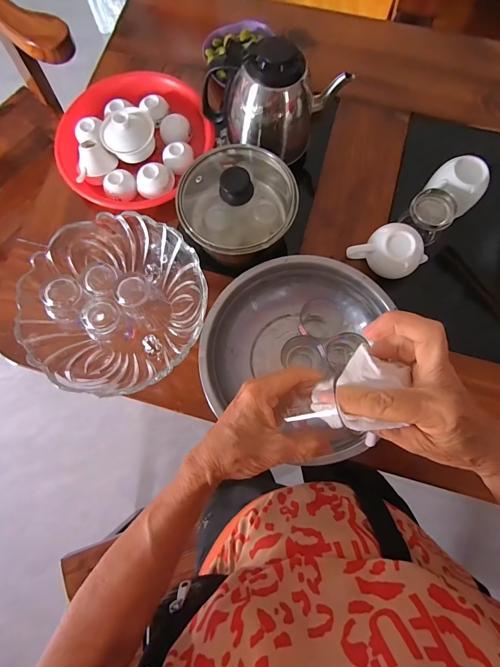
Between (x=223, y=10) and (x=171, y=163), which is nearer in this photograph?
(x=171, y=163)

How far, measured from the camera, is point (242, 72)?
0.447 metres

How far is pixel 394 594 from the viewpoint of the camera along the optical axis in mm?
249

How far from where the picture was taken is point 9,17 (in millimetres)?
715

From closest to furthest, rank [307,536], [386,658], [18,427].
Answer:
[386,658] < [307,536] < [18,427]

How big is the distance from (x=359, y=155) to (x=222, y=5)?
1.358ft

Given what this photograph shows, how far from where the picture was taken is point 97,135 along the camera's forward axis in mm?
546

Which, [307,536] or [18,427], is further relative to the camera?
[18,427]

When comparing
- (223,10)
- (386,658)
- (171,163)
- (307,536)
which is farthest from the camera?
(223,10)

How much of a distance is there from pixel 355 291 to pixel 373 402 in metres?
0.255

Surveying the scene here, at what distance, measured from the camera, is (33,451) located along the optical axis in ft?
3.881

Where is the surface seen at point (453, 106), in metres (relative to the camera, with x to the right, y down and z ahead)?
(0.355, -0.396, 0.587)

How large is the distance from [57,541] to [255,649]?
4.031 ft

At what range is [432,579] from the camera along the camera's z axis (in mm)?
251

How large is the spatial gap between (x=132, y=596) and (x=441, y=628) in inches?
8.41

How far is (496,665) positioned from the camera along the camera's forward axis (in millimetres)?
195

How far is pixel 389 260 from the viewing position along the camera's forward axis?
0.476 metres

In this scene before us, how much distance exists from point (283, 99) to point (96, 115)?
0.328 m

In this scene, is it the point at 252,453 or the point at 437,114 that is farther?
the point at 437,114

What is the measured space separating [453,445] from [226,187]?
0.369m

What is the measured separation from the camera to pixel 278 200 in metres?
0.512

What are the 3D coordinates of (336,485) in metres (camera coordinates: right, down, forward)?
(0.106, 0.185, 0.409)

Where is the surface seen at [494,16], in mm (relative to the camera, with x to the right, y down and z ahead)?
(753, -978, 1034)
